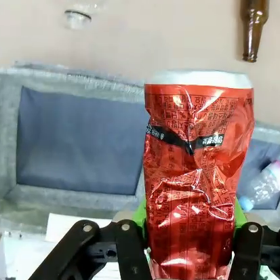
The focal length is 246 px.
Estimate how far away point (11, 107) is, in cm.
31.1
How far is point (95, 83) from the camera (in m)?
0.26
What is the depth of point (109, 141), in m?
0.39
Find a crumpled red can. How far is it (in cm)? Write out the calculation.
Position in the image: (197, 175)
Edges: (144, 176), (238, 178)
Span in the image = √((238 − 144)² + (178 − 176)²) = 94 px
True span ≈ 4.2 cm
Depth = focal length × true span ÷ span in the image = 246 × 4.2 ÷ 94 = 11.0 cm
